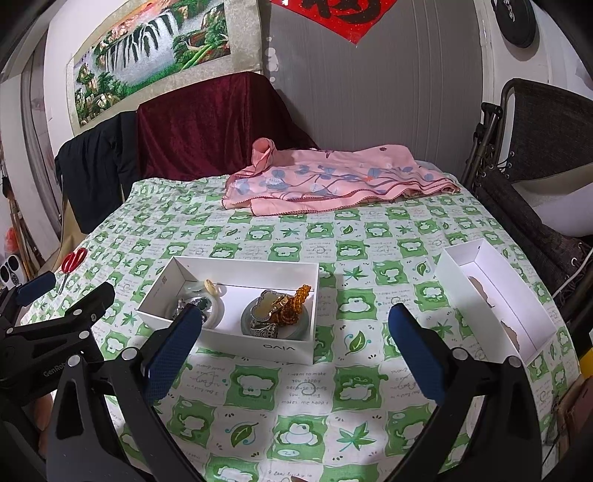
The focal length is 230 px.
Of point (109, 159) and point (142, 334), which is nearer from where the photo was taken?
point (142, 334)

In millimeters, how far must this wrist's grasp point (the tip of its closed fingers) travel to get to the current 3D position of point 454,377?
94

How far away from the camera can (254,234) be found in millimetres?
368

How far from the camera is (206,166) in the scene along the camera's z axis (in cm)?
59.6

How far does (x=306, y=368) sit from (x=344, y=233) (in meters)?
0.220

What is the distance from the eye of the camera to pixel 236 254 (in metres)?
0.332

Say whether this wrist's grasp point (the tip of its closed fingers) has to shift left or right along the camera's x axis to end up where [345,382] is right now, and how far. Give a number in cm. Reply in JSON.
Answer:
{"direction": "right", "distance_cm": 4.4}

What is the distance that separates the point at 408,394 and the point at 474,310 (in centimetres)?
11.7

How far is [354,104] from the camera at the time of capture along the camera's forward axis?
0.629 metres

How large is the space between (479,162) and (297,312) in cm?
71.9

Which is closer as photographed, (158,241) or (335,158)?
(158,241)

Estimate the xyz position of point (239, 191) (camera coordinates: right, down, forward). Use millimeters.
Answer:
(-120, -111, 476)

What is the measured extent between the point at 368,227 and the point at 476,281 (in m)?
0.196

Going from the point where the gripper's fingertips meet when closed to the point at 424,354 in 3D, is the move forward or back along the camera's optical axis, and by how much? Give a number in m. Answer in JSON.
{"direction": "back", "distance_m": 0.062}

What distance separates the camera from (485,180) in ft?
1.560

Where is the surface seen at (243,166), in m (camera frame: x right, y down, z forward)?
(-0.137, -0.203, 0.574)

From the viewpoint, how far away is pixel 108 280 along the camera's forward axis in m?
0.290

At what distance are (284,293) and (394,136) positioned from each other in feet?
2.252

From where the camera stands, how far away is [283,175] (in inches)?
19.88

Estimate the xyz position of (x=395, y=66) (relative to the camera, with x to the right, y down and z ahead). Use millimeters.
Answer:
(326, -569, 518)

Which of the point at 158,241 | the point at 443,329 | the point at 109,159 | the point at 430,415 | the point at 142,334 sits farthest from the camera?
the point at 109,159

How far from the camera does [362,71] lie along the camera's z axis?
0.553m

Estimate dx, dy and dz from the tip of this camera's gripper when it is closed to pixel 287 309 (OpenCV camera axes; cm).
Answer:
(-0.9, 2.9, 9.0)

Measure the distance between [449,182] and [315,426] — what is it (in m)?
0.541

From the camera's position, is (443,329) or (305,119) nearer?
(443,329)

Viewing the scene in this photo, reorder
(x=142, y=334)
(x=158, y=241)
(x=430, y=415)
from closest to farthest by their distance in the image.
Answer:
1. (x=430, y=415)
2. (x=142, y=334)
3. (x=158, y=241)

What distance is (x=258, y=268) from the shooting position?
9.93 inches
